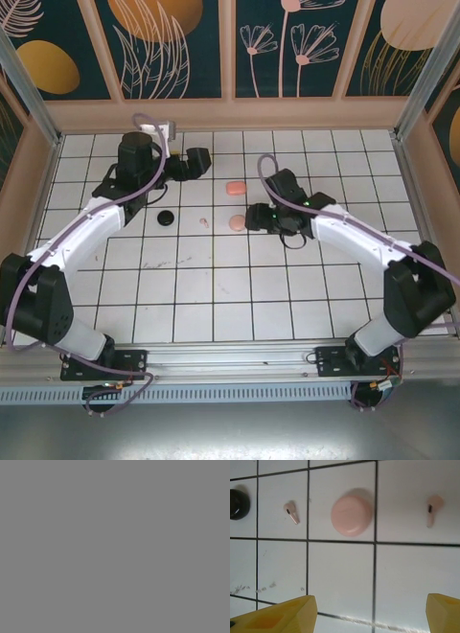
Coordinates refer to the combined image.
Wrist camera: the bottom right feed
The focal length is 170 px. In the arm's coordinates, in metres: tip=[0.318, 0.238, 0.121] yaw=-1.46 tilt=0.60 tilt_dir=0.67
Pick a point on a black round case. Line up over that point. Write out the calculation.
Black round case: pixel (237, 505)
Spot straight below the gripper: (403, 573)
Offset right in the picture ≈ -0.250 m
Offset up in the picture ≈ 0.100 m
Picture right, in the arm's axes = (cos(yaw), sin(yaw)) = (cos(-1.46), sin(-1.46)) = (0.111, -0.994)
Picture up, in the arm's axes = (-sin(yaw), cos(yaw)) = (0.994, 0.111)
Move = offset right · picture right + offset up · picture up = -0.250 · (0.111, -0.994) + 0.100 · (0.994, 0.111) = (0.072, 0.260) m
New position = tip + move = (0.318, 0.238) + (0.072, 0.260) = (0.390, 0.498) m
Length of the move = √(0.072² + 0.260²) = 0.270 m
Lined up before the move (within 0.02 m)? 0.270 ≥ 0.02, so no
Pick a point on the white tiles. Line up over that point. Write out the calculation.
White tiles: pixel (419, 573)
Spot straight below the gripper: (403, 573)
Offset right in the picture ≈ 0.018 m
Offset up in the picture ≈ 0.001 m
Picture right, in the arm's axes = (cos(yaw), sin(yaw)) = (cos(-1.46), sin(-1.46)) = (0.111, -0.994)
Picture up, in the arm's axes = (-sin(yaw), cos(yaw)) = (0.994, 0.111)
Move = offset right · picture right + offset up · picture up = 0.018 · (0.111, -0.994) + 0.001 · (0.994, 0.111) = (0.003, -0.018) m
New position = tip + move = (0.318, 0.238) + (0.003, -0.018) = (0.321, 0.220) m
Length of the move = √(0.003² + (-0.018)²) = 0.018 m
Lined up before the move (within 0.02 m)? 0.018 < 0.02, so yes
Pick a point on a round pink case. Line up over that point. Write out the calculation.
Round pink case: pixel (352, 514)
Spot straight below the gripper: (403, 573)
Offset right in the picture ≈ -0.052 m
Offset up in the picture ≈ 0.067 m
Picture right, in the arm's axes = (cos(yaw), sin(yaw)) = (cos(-1.46), sin(-1.46)) = (0.111, -0.994)
Picture up, in the arm's axes = (-sin(yaw), cos(yaw)) = (0.994, 0.111)
Move = offset right · picture right + offset up · picture up = -0.052 · (0.111, -0.994) + 0.067 · (0.994, 0.111) = (0.061, 0.059) m
New position = tip + move = (0.318, 0.238) + (0.061, 0.059) = (0.379, 0.297) m
Length of the move = √(0.061² + 0.059²) = 0.085 m
Lined up before the move (within 0.02 m)? 0.085 ≥ 0.02, so no
